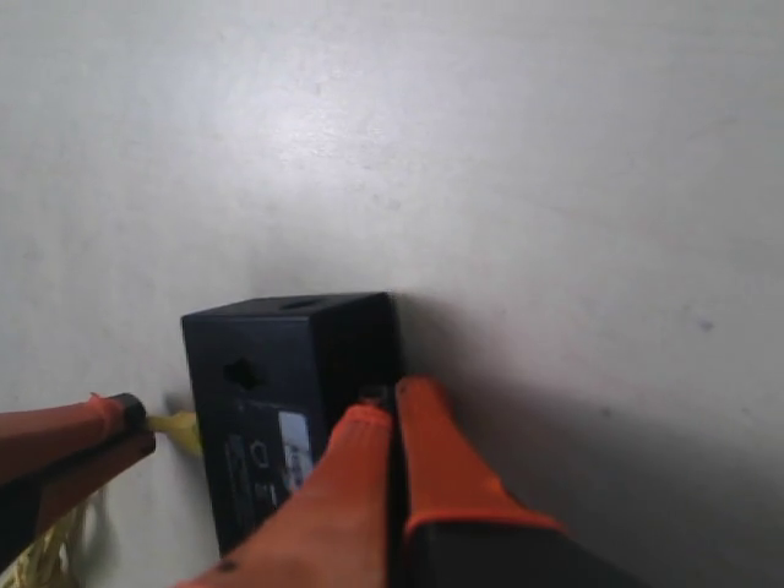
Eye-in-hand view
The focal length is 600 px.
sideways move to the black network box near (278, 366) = 2.2 cm left.
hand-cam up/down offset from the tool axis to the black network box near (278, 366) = 1.7 cm up.
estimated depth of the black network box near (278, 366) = 11.2 cm.
